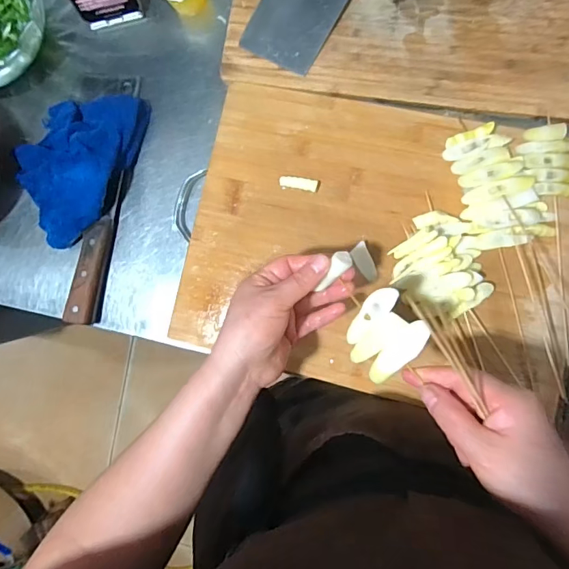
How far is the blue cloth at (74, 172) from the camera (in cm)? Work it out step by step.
Edges: (145, 100), (40, 227)
True size ≈ 18.7 cm
Apparent size = √((145 − 40)² + (227 − 100)²) = 165 px
Focal length ≈ 450 px
Depth = focal length × true size ÷ apparent size = 450 × 18.7 ÷ 165 = 51.0 cm
